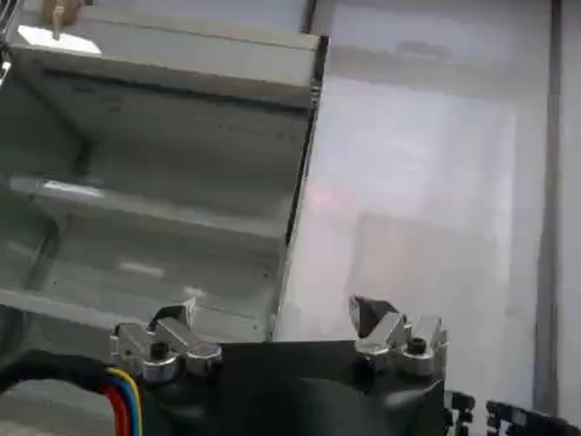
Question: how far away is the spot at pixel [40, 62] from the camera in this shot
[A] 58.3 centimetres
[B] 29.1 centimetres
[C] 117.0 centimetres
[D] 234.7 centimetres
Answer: C

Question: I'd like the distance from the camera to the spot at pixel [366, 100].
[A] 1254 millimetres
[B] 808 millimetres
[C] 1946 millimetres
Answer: C

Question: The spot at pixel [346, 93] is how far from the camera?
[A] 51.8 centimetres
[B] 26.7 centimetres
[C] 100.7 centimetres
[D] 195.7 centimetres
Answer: D

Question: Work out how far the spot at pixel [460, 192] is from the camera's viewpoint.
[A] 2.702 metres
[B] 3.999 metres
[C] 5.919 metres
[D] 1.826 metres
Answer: D

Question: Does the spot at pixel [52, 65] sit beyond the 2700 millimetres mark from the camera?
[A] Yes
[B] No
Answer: B

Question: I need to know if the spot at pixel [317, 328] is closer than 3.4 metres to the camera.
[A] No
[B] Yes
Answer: B

